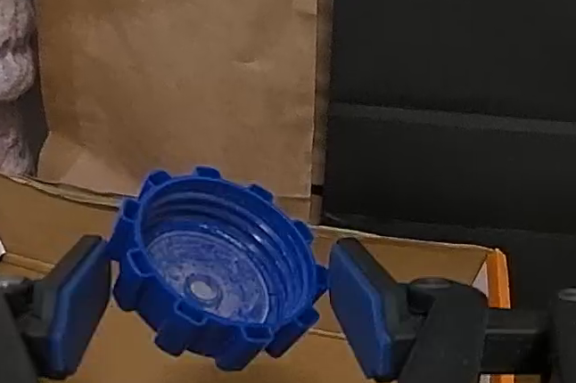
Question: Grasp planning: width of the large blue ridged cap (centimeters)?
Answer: 4.7 cm

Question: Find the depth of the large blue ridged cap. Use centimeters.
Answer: 14.8 cm

